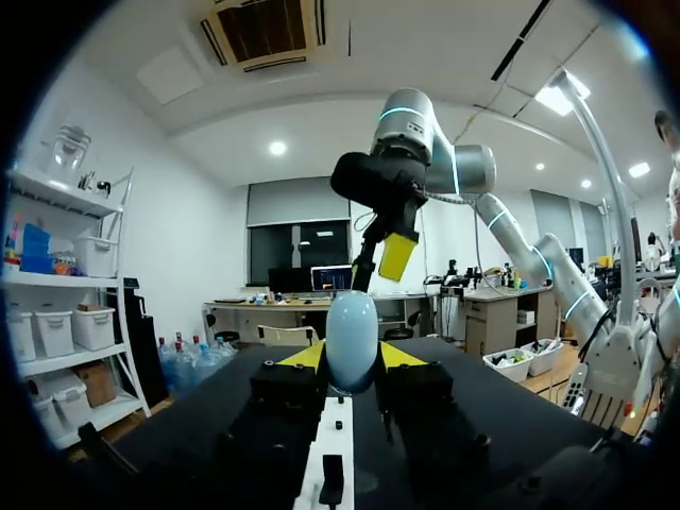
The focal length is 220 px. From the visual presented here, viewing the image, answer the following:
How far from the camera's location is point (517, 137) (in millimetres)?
1714

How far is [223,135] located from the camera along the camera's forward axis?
5.802 feet

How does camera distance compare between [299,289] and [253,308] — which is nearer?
[253,308]

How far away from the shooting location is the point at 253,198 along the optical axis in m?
3.154

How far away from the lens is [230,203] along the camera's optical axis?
9.930ft

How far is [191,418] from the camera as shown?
0.235 metres

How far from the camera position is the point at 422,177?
274mm

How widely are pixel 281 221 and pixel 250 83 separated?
2.081m

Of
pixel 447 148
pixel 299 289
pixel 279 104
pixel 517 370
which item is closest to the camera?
pixel 447 148

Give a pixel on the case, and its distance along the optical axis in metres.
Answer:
(352, 338), 0.089 metres

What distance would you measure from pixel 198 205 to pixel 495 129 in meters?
3.513

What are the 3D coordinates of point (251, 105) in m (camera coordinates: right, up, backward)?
(-0.900, 1.393, -1.526)

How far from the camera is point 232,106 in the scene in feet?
4.832

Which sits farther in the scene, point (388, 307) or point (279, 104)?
point (388, 307)

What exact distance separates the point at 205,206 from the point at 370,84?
238.3cm

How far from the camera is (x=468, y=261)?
2824mm

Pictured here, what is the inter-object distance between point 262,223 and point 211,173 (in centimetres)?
109.0

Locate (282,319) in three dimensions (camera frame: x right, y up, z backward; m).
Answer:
(-0.927, -0.807, -2.852)
